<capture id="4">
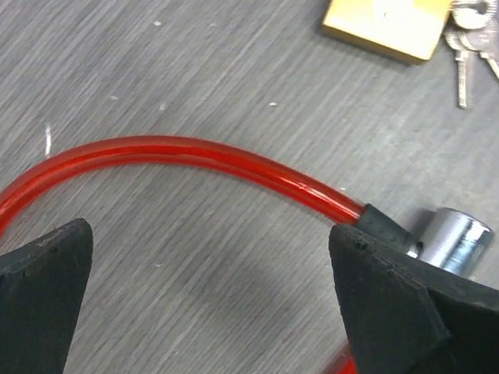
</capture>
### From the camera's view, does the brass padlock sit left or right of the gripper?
right

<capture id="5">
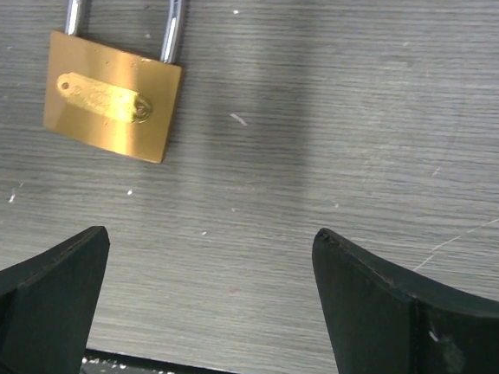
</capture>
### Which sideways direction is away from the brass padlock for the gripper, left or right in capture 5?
right

